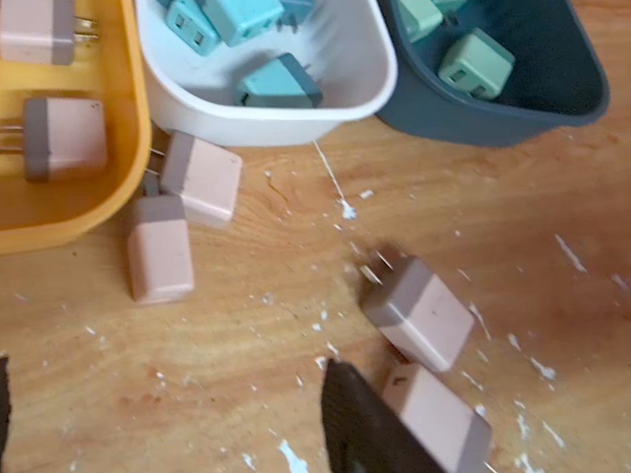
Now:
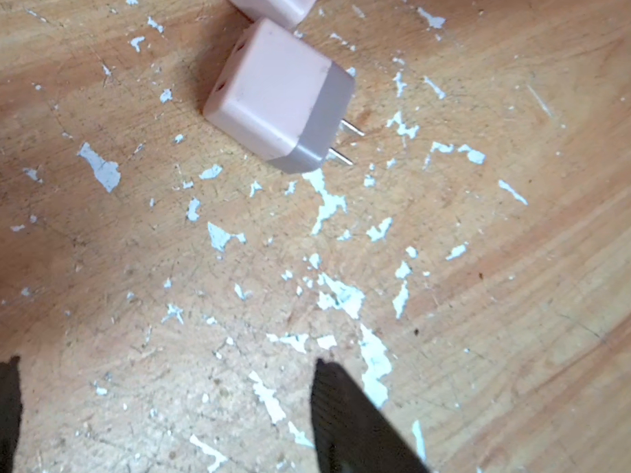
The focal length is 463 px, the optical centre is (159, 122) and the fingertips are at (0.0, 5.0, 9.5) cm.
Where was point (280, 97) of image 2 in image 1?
[436, 435]
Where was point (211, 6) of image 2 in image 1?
[372, 338]
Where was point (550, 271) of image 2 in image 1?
out of view
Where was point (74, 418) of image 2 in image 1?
out of view
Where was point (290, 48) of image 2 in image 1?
[441, 394]
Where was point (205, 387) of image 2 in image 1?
out of view
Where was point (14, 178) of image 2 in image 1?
[235, 461]
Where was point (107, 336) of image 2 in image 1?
out of view
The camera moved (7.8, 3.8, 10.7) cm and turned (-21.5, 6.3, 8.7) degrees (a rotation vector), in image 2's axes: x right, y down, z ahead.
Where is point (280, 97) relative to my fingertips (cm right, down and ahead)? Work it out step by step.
In image 1: (436, 435)
Lens distortion: small, but non-square pixels can throw off triangulation
Depth: about 16.9 cm
Right of the camera = (x - centre x) * depth / focal length = (280 - 159) * 16.9 / 463 = 4.4 cm
Down from the camera = (y - centre y) * depth / focal length = (97 - 122) * 16.9 / 463 = -0.9 cm
Offset = (right, down, depth) - fingertips = (4.4, -0.9, 16.9) - (0.0, 5.0, 9.5) = (4.4, -5.9, 7.4) cm
Between the fingers? no
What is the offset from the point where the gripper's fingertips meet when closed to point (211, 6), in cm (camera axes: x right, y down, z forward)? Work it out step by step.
In image 1: (372, 338)
Lens distortion: small, but non-square pixels can throw off triangulation
Depth: about 19.7 cm
Right of the camera: about 2.2 cm
Down from the camera: about -4.6 cm
Offset = (right, down, depth) - fingertips = (2.2, -4.6, 19.7) - (0.0, 5.0, 9.5) = (2.2, -9.6, 10.2) cm
Between the fingers? no
